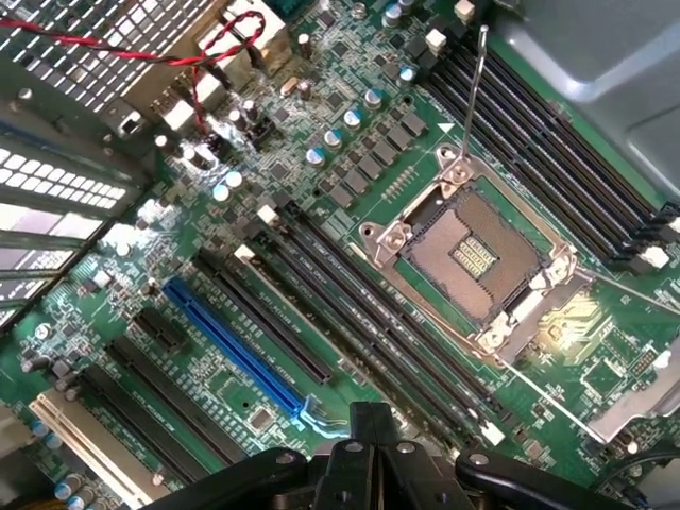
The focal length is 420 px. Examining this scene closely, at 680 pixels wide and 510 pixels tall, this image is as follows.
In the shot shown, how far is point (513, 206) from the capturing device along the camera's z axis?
0.215 metres

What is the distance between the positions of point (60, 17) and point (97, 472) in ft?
0.627

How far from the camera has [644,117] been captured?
0.621 feet

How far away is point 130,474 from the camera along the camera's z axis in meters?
0.200

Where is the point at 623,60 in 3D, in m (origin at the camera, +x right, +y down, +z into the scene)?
(0.122, -0.086, 0.178)

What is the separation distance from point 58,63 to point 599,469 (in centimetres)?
30.0

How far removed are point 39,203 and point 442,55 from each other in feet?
0.610

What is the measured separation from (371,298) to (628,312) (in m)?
0.135

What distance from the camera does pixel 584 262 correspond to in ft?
0.707

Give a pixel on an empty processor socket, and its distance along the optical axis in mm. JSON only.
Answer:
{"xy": [477, 255], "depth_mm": 215}

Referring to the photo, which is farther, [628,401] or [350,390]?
[350,390]

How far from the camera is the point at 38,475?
211 millimetres

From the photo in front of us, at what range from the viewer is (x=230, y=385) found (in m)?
0.214

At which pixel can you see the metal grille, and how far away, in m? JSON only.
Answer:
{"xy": [64, 64], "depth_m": 0.145}

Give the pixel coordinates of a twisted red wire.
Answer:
[158, 56]

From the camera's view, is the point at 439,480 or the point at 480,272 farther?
the point at 480,272

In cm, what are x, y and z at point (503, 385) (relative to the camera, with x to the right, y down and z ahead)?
(8.5, 6.5, 21.5)

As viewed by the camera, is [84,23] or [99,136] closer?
[84,23]

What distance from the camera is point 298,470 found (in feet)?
0.316

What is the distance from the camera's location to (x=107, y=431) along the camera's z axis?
0.209 metres
